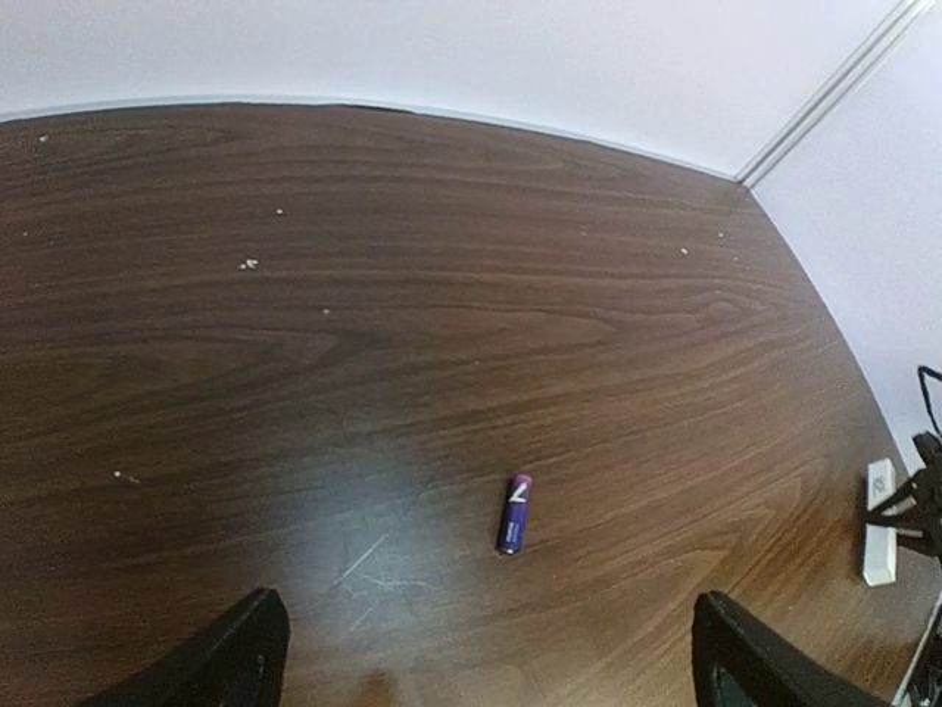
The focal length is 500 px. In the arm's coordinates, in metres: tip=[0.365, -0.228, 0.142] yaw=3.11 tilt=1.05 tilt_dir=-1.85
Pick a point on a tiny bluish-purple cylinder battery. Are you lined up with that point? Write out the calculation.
Tiny bluish-purple cylinder battery: pixel (518, 497)
Where the gripper would land if it went straight down: (369, 636)
Error right in the picture ~ 0.072 m
Error up in the picture ~ 0.077 m
Picture right, in the arm's axes = (cos(yaw), sin(yaw)) = (cos(3.11), sin(3.11)) = (-1.000, 0.032)
Picture up, in the arm's axes = (-sin(yaw), cos(yaw)) = (-0.032, -1.000)
Move = error right * picture right + error up * picture up = 0.072 * (-1.000, 0.032) + 0.077 * (-0.032, -1.000) = (-0.074, -0.075) m
Goal = tip + move = (0.365, -0.228) + (-0.074, -0.075) = (0.291, -0.303) m
Distance to move = sqrt((-0.074)**2 + (-0.075)**2) = 0.105 m
Lined up (within 0.02 m)? 0.105 >= 0.02, so no
